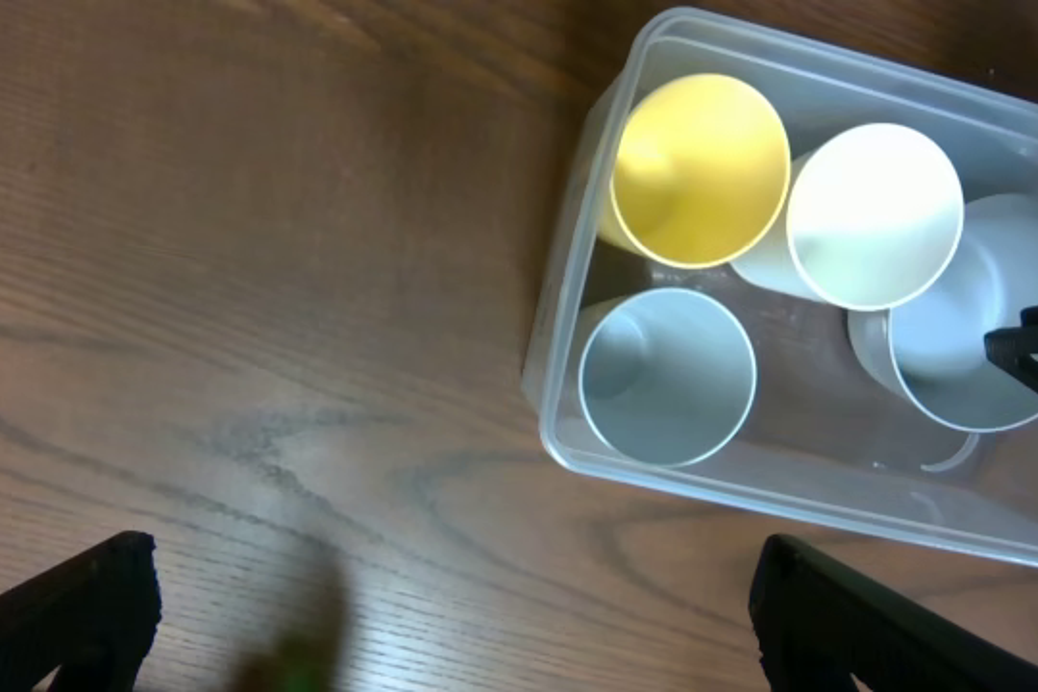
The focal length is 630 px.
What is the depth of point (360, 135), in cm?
32.3
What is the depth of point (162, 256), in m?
0.321
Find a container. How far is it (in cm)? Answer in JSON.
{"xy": [837, 460], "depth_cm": 36.5}
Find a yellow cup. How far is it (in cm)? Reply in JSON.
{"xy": [704, 162], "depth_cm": 29.4}
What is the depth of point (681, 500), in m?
0.361
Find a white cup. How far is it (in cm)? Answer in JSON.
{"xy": [854, 250], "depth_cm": 27.6}
